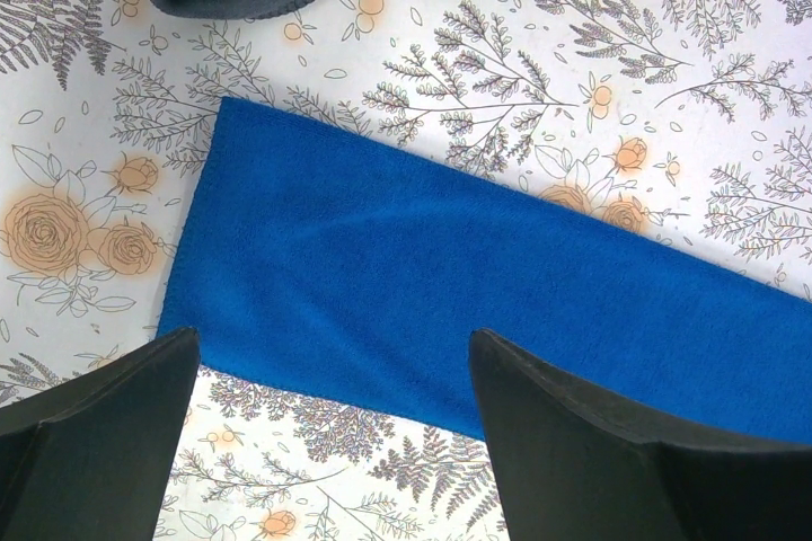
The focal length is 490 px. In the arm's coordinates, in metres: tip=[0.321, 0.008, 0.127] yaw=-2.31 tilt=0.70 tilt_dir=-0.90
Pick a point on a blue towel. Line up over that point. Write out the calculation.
Blue towel: at (361, 254)
Where the gripper would land: (307, 270)
Error right in the image ≈ 0.029 m
Error up in the image ≈ 0.009 m
Image right, in the arm's axes = (cos(yaw), sin(yaw)) = (cos(-2.31), sin(-2.31)) = (-0.674, -0.739)
Image up, in the arm's axes = (-sin(yaw), cos(yaw)) = (0.739, -0.674)
Move = error right × image right + error up × image up = 0.029 × (-0.674, -0.739) + 0.009 × (0.739, -0.674) = (-0.013, -0.027) m
Goal = tip + move = (0.321, 0.008) + (-0.013, -0.027) = (0.308, -0.019) m
Distance to move = √((-0.013)² + (-0.027)²) = 0.030 m
Lined up to begin with (within 0.02 m)? 0.030 ≥ 0.02, so no
